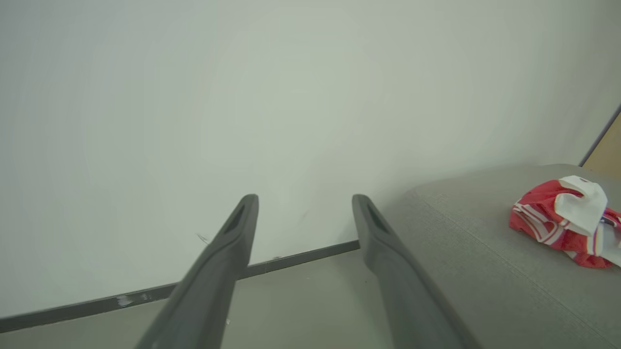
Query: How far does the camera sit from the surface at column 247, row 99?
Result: about 425 mm
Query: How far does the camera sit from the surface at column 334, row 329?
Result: about 569 mm
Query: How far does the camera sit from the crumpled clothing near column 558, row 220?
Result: about 370 mm
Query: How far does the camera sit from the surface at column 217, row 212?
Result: about 524 mm
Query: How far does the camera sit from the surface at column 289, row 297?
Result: about 622 mm
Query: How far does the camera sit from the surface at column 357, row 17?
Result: about 427 mm
